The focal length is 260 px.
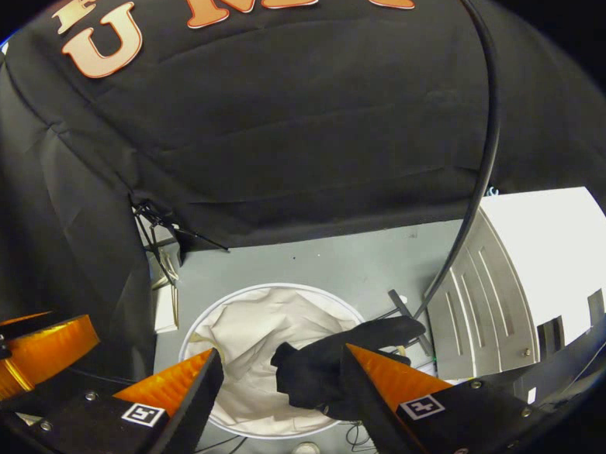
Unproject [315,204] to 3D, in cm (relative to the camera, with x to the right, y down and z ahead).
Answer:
(5.2, -10.4, 101.9)

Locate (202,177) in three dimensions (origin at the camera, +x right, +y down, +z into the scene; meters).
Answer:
(-0.361, -0.213, 0.836)

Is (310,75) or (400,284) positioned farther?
(400,284)

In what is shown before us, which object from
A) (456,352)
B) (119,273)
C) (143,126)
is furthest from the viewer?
(119,273)

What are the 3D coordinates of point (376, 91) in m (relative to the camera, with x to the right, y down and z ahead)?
(0.241, -0.473, 0.634)

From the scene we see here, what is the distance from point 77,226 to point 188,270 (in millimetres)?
654

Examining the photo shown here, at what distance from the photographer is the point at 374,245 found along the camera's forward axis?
111.9 centimetres

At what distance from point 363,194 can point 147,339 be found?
1.301 metres

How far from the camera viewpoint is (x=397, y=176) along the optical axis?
0.915 meters

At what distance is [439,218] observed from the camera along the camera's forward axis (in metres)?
1.101

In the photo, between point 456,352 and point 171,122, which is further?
point 171,122

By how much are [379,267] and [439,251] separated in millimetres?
311

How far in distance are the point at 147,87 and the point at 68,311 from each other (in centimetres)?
104.0

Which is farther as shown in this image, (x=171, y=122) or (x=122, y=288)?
(x=122, y=288)

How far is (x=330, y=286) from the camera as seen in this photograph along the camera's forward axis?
104.3 centimetres

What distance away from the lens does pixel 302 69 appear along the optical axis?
566 mm

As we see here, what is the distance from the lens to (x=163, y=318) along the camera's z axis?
101.9 cm

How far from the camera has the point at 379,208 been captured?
1.056m

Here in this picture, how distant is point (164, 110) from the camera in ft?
1.974

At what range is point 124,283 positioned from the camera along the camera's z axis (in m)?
0.904

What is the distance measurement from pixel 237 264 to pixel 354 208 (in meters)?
0.632

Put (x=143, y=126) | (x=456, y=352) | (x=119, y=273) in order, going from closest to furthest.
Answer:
(x=456, y=352)
(x=143, y=126)
(x=119, y=273)

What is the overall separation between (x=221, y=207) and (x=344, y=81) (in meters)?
0.711
